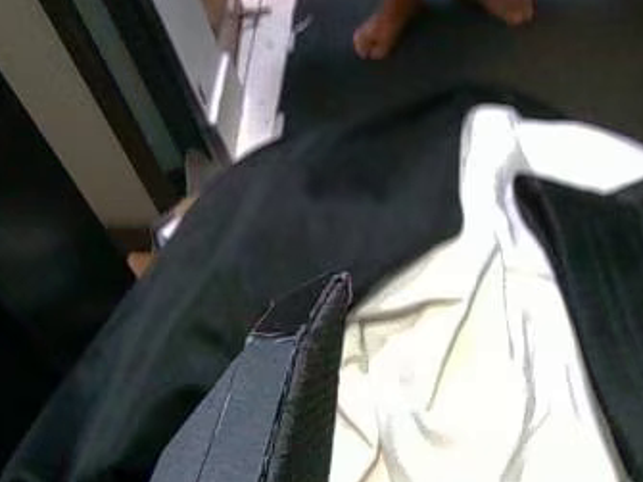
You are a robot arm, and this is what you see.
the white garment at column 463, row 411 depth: 28.2 centimetres
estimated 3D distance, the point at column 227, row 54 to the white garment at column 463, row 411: 122.1 centimetres
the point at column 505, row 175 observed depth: 33.7 centimetres
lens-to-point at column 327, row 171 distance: 33.9 centimetres
